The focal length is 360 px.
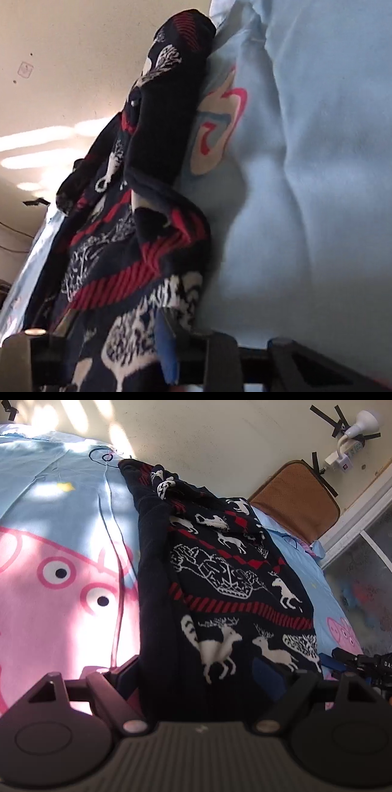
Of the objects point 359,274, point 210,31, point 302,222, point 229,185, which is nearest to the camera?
point 359,274

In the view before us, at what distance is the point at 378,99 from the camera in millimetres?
141

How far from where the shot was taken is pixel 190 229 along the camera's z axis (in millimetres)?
189

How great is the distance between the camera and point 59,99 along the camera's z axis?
54.3 cm

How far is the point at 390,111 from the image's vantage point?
0.132 m

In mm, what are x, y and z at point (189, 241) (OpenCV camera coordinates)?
(-3, 23, 184)

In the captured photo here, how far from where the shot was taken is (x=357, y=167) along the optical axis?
0.134 metres

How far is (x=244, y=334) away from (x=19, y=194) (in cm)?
73.3

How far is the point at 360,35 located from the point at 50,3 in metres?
0.420

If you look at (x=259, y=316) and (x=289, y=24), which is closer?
(x=259, y=316)

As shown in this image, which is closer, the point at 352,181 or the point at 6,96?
the point at 352,181

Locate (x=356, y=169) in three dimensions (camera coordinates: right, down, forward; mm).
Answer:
(65, -12, 134)

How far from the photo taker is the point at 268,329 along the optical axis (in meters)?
0.126

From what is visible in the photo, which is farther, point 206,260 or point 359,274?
point 206,260

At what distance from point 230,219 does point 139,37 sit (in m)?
0.368

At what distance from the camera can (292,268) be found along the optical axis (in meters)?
0.135

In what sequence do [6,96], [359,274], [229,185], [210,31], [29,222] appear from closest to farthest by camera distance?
[359,274] → [229,185] → [210,31] → [6,96] → [29,222]

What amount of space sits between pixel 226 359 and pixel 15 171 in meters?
0.721

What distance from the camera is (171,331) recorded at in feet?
0.330

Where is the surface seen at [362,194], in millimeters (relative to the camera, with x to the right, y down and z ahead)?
(64, -2, 125)

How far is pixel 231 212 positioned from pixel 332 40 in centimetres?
12.7

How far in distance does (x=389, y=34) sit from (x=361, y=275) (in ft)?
0.418

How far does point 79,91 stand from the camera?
53.0 centimetres
